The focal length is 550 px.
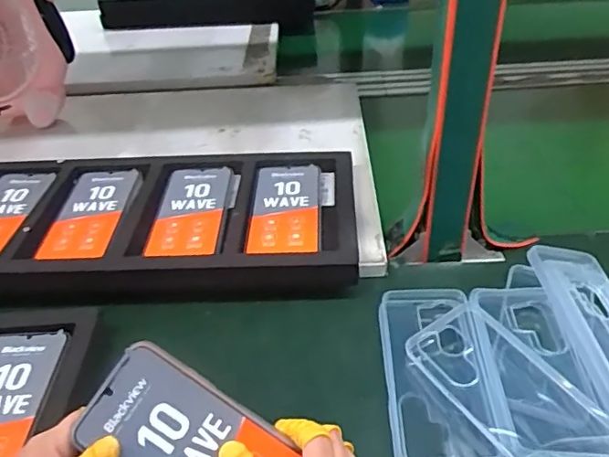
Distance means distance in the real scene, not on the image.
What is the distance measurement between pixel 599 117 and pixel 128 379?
0.93 metres

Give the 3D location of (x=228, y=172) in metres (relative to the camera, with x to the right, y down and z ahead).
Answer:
(-0.094, -0.070, 0.689)

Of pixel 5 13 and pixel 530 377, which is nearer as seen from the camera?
pixel 530 377

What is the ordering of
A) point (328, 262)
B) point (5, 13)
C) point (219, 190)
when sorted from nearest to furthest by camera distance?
point (328, 262) < point (219, 190) < point (5, 13)

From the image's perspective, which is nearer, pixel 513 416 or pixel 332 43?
pixel 513 416

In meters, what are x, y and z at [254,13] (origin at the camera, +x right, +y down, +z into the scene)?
(-0.112, -0.478, 1.228)

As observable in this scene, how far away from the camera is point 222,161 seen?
0.70m

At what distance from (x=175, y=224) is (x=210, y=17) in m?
0.78

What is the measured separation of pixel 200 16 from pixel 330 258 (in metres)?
0.89

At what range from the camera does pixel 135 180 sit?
68.9 centimetres

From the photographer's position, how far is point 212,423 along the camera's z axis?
1.198 feet

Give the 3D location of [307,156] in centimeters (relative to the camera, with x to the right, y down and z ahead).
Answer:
(0.3, -9.1, 70.4)

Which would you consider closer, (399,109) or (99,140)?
(99,140)

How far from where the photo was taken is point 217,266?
0.54m

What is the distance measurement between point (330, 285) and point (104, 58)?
32.65 inches

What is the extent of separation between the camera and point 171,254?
567mm

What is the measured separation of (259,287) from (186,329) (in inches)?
3.25

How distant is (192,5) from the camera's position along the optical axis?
1.22 m

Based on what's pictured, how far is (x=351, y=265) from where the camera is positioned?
53.7 cm

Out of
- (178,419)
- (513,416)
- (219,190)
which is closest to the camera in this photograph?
(178,419)

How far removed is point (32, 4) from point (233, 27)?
0.52 m

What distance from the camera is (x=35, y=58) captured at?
2.717ft

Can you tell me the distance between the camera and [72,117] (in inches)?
36.32
